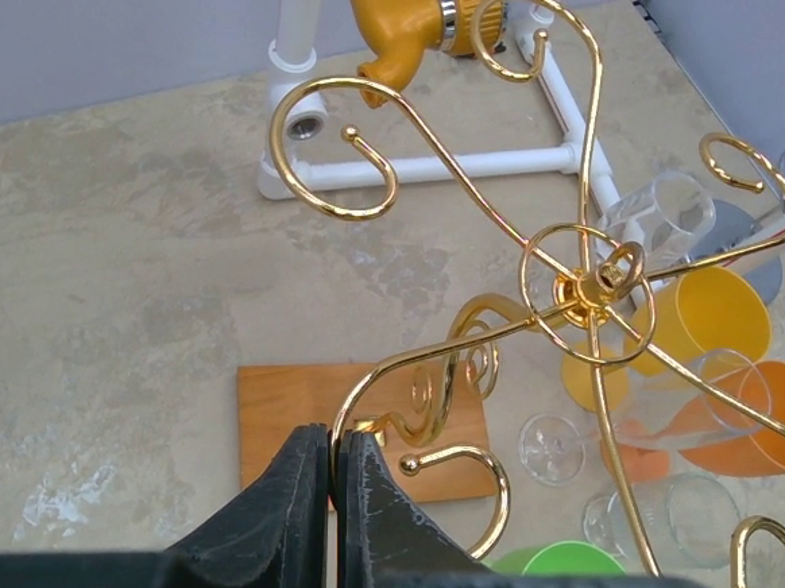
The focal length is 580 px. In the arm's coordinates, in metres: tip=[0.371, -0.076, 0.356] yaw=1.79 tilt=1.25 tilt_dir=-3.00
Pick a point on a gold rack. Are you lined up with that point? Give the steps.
Gold rack: at (594, 286)
Spot straight below the gripper: (250, 521)
Offset right in the image ~ 0.092 m
Offset up in the image ~ 0.055 m
Image right, in the arm's axes = (cos(yaw), sin(yaw)) = (cos(1.79), sin(1.79)) = (-0.217, 0.976)
Image up, in the arm's axes = (-sin(yaw), cos(yaw)) = (-0.976, -0.217)
Move = offset right * image right + offset up * image up = 0.092 * (-0.217, 0.976) + 0.055 * (-0.976, -0.217) = (-0.074, 0.078) m
New position = tip + move = (0.371, -0.076) + (-0.074, 0.078) = (0.297, 0.002) m
Distance to move = sqrt((-0.074)**2 + 0.078**2) = 0.108 m
Lined up (within 0.02 m)? 0.108 >= 0.02, so no
